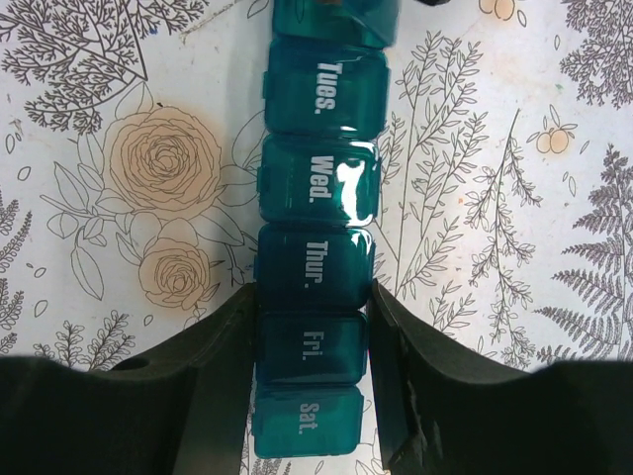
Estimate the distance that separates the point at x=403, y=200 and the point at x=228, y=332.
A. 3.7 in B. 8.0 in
A

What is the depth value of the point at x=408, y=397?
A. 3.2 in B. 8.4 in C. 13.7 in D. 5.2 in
A

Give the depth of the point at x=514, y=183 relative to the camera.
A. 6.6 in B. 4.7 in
A

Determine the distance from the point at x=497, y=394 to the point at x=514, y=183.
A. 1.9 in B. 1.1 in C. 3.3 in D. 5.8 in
D

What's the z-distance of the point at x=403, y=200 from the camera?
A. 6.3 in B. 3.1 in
A

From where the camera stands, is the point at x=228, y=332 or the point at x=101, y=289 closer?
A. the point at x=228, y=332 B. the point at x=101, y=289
A

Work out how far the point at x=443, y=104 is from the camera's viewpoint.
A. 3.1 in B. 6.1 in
B

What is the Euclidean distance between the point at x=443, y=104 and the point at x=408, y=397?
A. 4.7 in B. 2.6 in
A

